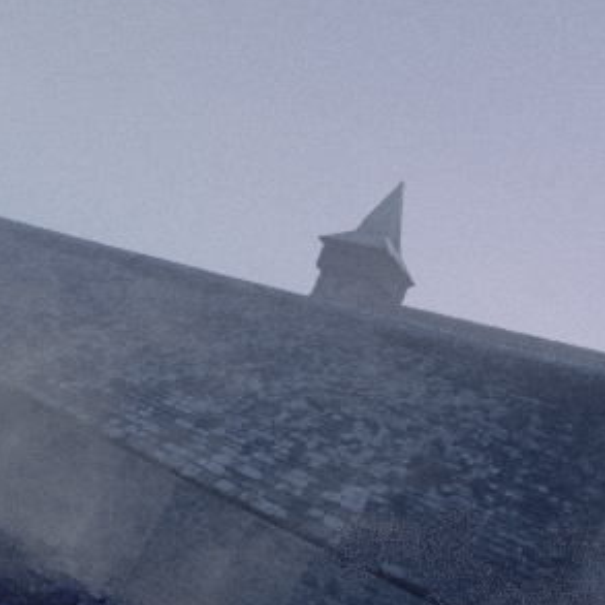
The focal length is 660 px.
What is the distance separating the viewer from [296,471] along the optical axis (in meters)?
13.9

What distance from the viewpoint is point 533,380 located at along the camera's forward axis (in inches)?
656

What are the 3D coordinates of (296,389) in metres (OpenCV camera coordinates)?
(-0.13, 2.37, 17.06)

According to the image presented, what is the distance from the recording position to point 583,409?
49.9 feet

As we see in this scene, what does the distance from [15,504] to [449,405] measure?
1100 centimetres

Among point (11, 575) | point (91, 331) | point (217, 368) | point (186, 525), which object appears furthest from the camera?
point (91, 331)

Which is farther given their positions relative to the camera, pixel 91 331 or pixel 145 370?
pixel 91 331

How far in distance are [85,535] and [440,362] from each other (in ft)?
33.1

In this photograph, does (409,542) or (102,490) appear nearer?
(409,542)

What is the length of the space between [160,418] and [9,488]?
15.1 feet

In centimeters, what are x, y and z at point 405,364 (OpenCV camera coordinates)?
(286, 182, 1794)

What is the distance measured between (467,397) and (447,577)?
630 cm

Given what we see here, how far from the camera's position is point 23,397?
17758 millimetres

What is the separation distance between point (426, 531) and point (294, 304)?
12.1m

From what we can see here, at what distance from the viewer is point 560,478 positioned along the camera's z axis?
12983 millimetres

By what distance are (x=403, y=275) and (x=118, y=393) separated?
22.8 m

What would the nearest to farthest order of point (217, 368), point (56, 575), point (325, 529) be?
point (56, 575) < point (325, 529) < point (217, 368)

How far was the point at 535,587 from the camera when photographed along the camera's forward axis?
10227 mm

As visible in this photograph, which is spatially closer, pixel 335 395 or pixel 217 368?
pixel 335 395

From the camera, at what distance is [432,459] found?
13.9 metres

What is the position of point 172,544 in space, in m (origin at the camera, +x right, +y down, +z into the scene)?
(-2.79, 5.27, 13.74)

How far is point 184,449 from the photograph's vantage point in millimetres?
14946

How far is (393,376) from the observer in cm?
1729
